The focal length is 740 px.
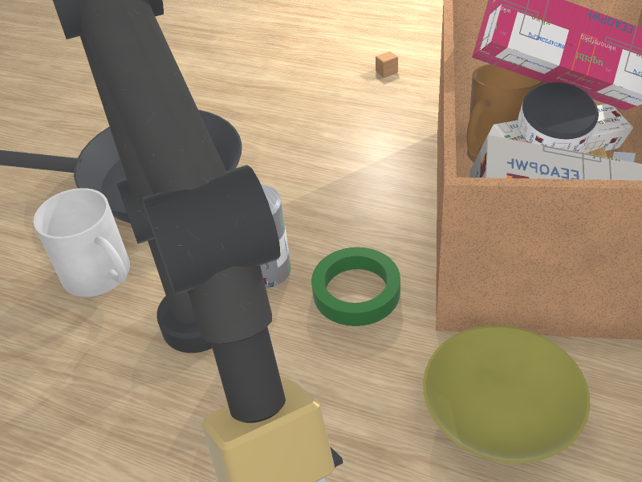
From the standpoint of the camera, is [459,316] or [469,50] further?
[469,50]

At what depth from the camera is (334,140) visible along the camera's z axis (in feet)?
3.69

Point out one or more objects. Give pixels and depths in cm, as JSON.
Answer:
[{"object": "can", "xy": [558, 116], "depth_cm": 83.2}, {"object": "mug", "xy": [86, 249], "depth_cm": 88.0}, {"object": "block", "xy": [386, 64], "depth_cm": 122.4}]

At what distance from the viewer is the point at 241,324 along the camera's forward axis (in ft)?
1.57

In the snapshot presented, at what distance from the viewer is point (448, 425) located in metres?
0.75

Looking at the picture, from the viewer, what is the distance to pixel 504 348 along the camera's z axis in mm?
812

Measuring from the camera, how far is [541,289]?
78.6 centimetres

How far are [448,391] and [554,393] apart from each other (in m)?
0.11

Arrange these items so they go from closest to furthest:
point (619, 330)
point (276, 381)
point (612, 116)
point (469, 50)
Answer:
point (276, 381) < point (619, 330) < point (612, 116) < point (469, 50)

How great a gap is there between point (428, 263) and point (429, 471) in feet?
0.93

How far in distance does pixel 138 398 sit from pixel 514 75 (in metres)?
0.61

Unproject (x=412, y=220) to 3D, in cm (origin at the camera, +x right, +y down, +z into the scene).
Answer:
(12.2, -2.7, 98.9)

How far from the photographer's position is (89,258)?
2.921 ft

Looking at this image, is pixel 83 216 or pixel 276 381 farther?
pixel 83 216

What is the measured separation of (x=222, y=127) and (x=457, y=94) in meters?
0.35

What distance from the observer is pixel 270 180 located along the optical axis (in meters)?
1.07

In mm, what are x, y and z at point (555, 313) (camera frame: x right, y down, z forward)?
(257, 80, 810)

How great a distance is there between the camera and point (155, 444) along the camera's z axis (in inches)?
30.52
